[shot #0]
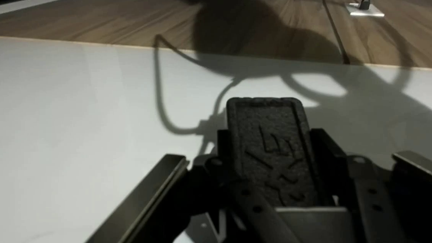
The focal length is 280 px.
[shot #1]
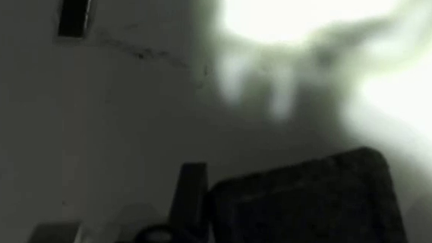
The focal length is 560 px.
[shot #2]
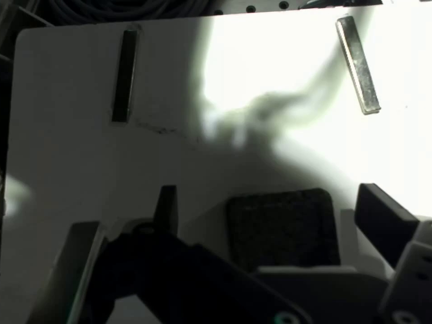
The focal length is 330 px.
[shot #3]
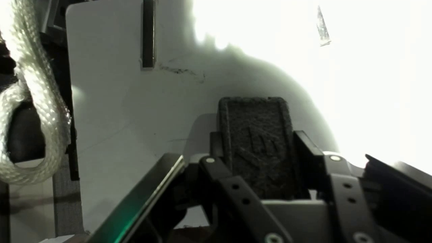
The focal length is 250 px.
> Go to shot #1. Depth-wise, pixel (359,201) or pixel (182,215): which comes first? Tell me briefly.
The closer one is pixel (182,215).
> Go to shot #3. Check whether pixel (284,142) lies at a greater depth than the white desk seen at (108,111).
No
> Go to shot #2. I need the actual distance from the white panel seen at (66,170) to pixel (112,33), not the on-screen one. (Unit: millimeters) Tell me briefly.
The distance is about 91 mm.
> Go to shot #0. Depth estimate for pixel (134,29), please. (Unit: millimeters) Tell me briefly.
661 mm or so.
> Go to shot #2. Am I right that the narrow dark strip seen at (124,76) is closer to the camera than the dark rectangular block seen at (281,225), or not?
No
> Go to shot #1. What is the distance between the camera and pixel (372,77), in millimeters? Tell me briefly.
The depth is 180 mm.
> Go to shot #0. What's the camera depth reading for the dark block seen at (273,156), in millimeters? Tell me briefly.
Roughly 150 mm.
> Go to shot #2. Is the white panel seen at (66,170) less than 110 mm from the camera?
No
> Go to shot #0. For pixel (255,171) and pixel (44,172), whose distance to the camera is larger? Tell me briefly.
I think pixel (44,172).
